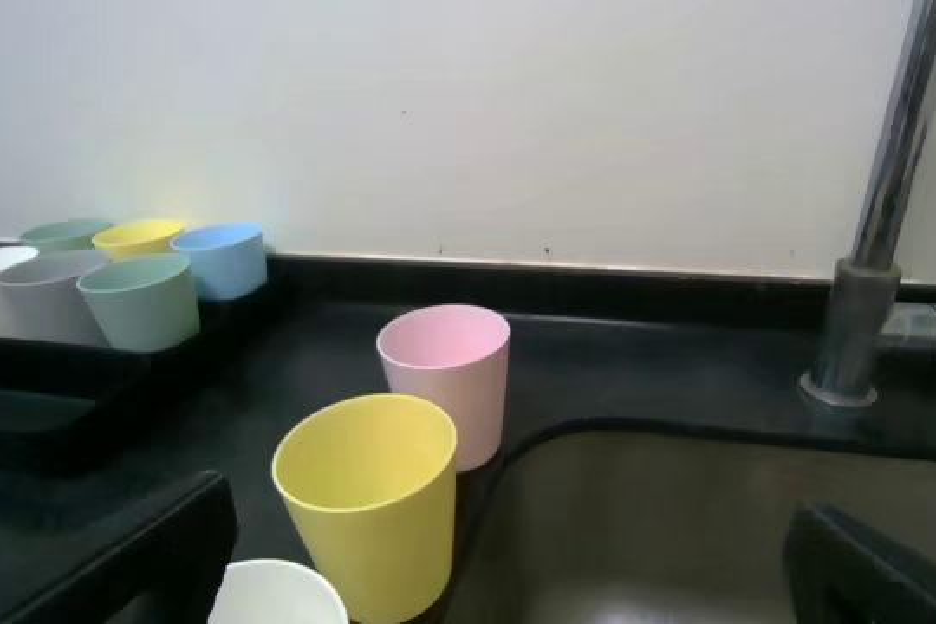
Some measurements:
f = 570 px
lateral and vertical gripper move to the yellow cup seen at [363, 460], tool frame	Left 7.4 cm / down 11.7 cm
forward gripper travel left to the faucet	24.5 cm
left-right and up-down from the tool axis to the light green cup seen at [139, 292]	Left 27.0 cm / down 9.9 cm
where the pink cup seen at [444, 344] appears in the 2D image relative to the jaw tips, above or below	Above
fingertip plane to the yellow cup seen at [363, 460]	14.1 cm
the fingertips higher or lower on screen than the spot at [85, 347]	Lower
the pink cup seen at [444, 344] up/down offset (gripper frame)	Down 10.8 cm
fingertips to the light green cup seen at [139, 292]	40.8 cm
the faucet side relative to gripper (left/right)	Right
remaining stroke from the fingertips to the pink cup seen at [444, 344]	23.7 cm
